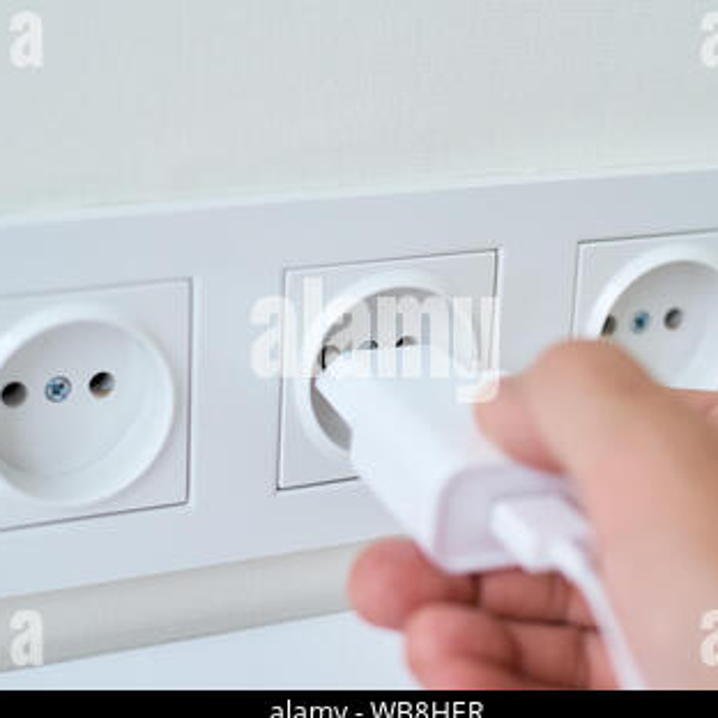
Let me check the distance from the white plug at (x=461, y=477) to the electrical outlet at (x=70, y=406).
11.3 cm
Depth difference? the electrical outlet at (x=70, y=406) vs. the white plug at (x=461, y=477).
7.8 cm
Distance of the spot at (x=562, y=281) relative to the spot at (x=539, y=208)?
2.0 cm
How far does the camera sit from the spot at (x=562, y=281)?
52.9 cm
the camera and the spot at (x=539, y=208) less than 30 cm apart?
no
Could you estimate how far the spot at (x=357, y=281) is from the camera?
50.6 cm
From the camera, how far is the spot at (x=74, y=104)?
47.7 cm
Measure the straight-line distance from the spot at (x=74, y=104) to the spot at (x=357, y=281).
7.3 cm
